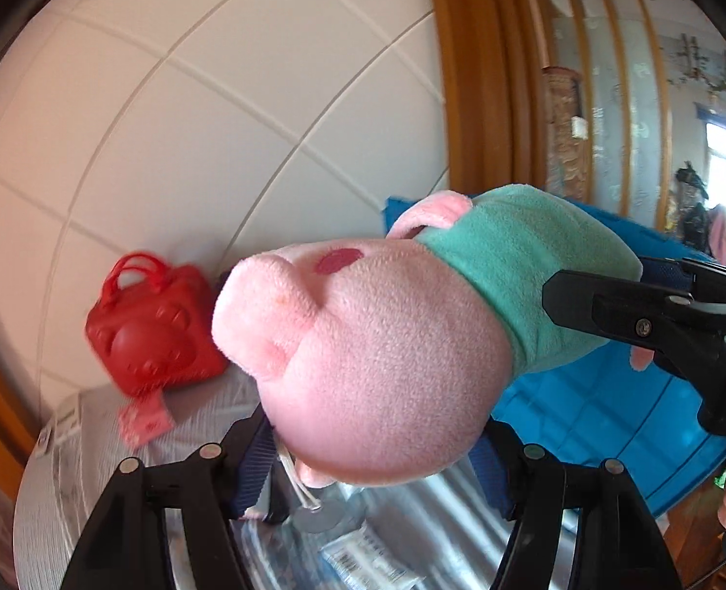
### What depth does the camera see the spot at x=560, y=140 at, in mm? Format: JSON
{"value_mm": 940}

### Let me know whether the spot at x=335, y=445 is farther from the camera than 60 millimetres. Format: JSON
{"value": true}

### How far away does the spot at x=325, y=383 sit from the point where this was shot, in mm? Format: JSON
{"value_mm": 73}

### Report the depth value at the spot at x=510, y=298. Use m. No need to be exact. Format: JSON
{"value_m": 0.09}

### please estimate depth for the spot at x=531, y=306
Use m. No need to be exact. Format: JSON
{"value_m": 0.09}

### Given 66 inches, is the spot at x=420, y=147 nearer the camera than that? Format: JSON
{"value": true}

